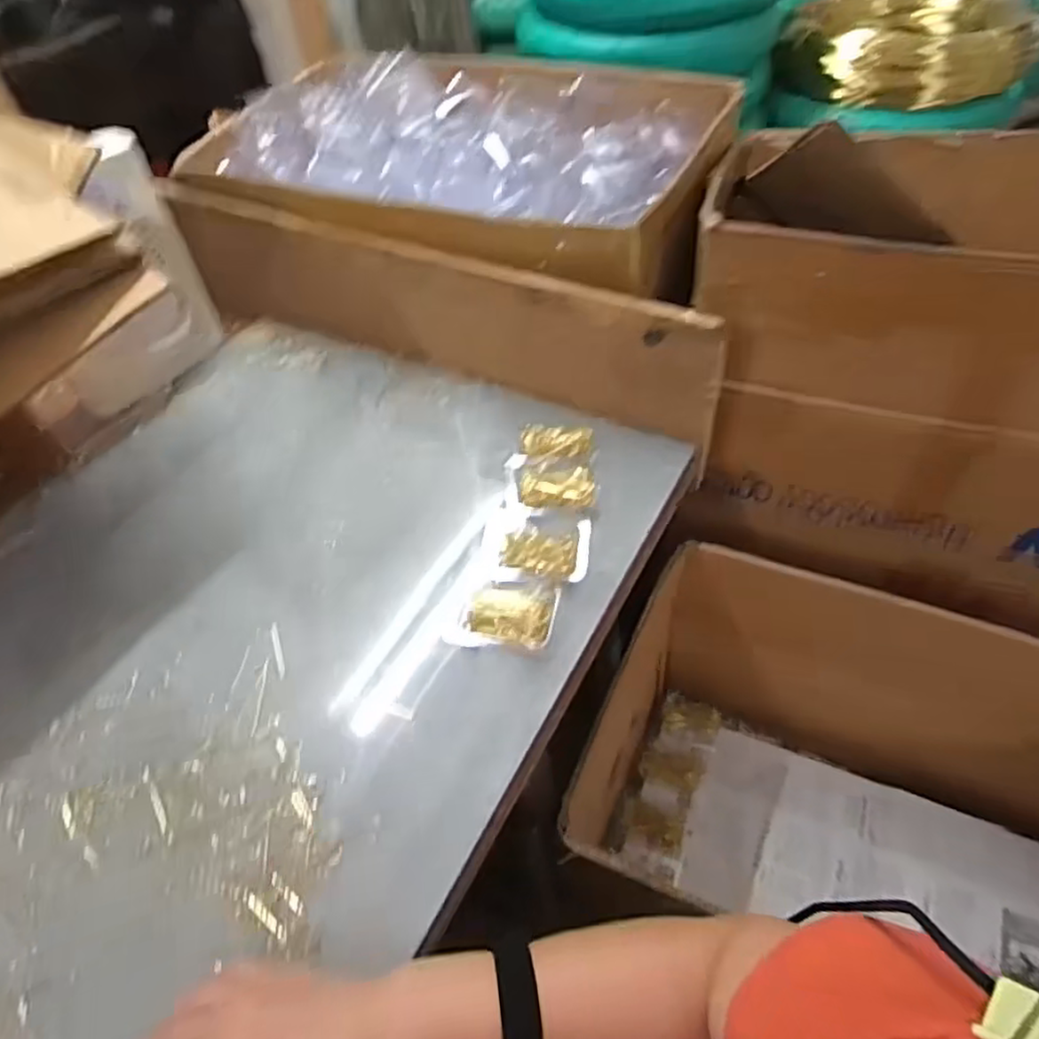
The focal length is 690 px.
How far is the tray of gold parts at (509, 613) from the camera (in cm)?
57.1
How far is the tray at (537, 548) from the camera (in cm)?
61.5
